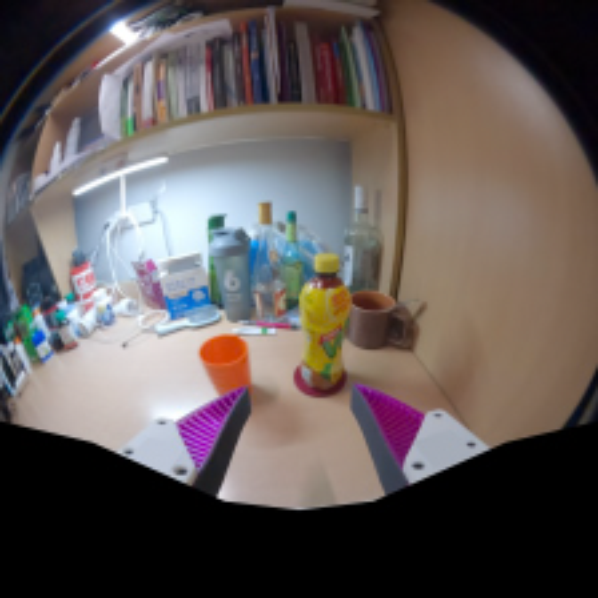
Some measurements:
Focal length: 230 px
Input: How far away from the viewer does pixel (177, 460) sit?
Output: Around 2.4 in.
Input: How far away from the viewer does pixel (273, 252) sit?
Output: Around 20.4 in.
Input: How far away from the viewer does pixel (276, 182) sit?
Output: Around 27.7 in.
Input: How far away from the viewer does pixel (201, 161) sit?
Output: Around 24.3 in.
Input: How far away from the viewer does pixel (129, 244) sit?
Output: Around 26.3 in.
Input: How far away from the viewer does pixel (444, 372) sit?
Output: Around 13.5 in.
